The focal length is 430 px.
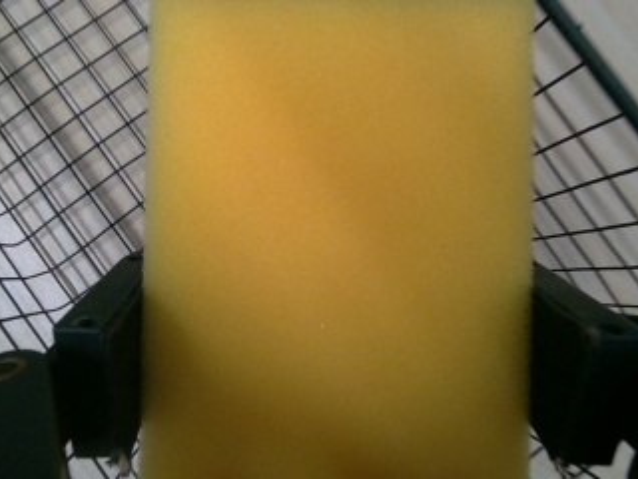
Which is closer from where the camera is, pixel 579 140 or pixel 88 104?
pixel 88 104

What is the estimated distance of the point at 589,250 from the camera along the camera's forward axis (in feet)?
0.569

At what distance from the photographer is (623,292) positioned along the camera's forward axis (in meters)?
0.173

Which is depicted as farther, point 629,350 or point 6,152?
point 6,152

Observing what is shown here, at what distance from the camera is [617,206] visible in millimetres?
176

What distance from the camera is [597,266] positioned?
17.3 centimetres

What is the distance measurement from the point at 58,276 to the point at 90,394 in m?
0.102

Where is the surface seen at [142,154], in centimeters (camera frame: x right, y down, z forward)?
(-6.5, -3.1, 15.3)

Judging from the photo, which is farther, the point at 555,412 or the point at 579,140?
the point at 579,140

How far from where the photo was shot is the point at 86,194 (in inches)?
5.89

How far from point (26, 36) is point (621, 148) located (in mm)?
231

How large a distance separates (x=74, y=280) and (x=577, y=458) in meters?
0.149

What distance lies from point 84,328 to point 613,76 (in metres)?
0.113

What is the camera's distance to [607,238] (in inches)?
6.87

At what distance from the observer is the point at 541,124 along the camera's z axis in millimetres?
174

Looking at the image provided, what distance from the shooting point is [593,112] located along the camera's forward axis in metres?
0.178

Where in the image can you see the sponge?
[337,240]

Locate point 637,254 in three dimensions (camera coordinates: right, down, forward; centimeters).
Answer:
(12.1, 0.6, 17.6)
